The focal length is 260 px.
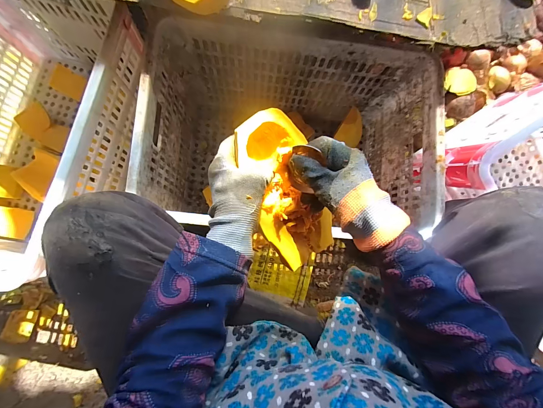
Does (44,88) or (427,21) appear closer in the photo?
(427,21)

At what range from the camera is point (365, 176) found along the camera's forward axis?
0.276 meters

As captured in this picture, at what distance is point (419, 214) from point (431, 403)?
0.360 meters

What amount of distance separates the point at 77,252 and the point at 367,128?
0.715m

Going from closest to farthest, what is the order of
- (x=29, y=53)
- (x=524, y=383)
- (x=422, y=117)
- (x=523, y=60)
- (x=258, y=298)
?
(x=524, y=383)
(x=258, y=298)
(x=422, y=117)
(x=29, y=53)
(x=523, y=60)

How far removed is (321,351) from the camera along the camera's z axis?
0.924 feet

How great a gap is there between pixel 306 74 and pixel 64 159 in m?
0.465

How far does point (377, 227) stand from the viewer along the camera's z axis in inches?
10.28

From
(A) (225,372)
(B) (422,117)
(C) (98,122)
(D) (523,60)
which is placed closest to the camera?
(A) (225,372)

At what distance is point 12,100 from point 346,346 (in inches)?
34.02

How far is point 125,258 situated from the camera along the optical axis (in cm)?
26.5

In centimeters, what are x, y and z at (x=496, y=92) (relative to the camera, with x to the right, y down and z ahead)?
(65.2, -32.0, 76.5)

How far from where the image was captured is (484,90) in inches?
29.71

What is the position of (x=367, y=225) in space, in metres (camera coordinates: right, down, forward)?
(0.098, 0.023, 0.268)

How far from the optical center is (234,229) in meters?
0.271

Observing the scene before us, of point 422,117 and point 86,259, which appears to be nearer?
point 86,259

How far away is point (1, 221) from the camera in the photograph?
0.599 metres

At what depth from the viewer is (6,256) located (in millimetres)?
481

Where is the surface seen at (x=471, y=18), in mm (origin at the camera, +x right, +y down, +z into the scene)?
(312, -288, 414)

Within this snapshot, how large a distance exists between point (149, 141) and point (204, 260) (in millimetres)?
282

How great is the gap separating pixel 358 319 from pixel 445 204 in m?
0.283

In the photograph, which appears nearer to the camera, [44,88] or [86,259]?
[86,259]

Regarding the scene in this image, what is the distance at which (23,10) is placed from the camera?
0.524 meters
